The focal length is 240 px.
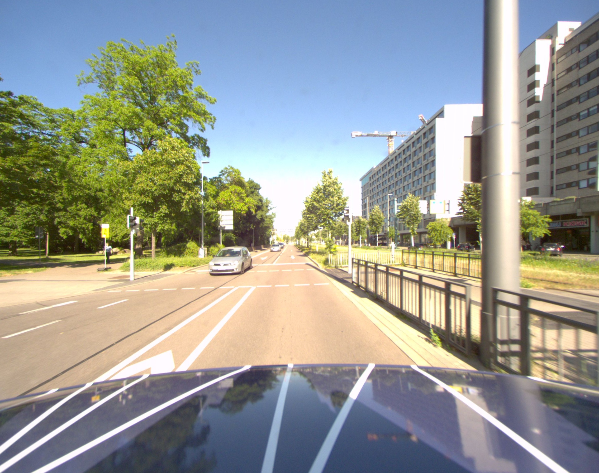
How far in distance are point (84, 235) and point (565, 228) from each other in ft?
245

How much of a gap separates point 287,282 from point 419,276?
19.5ft

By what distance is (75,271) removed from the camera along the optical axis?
15.0 metres

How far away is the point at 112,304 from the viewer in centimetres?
714

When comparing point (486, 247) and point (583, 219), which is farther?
point (583, 219)

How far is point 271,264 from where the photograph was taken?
18.2m

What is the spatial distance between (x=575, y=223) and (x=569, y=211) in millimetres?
2275

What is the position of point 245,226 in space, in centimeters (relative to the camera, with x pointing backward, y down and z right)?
(-4104, -160, -950)

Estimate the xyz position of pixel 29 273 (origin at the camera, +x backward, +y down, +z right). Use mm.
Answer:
(-14377, 2328, -17043)

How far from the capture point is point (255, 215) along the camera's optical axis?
4182 centimetres

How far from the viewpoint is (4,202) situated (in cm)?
1290

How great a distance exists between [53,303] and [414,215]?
3189 centimetres

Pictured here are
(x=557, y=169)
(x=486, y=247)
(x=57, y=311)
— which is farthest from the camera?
(x=557, y=169)

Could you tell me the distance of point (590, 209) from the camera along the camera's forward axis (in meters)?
28.5

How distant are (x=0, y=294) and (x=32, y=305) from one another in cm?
339

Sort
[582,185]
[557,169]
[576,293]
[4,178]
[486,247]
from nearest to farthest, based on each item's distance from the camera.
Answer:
[486,247], [576,293], [4,178], [582,185], [557,169]

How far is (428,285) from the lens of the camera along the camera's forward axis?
28.6 feet

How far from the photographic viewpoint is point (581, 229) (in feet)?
116

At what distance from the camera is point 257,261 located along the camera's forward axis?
22.2 m

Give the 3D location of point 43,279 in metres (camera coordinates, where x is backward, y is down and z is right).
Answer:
(-11.69, 2.22, -13.13)

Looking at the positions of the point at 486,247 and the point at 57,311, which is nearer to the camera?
the point at 486,247

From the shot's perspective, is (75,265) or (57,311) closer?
(57,311)

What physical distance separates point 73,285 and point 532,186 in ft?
212
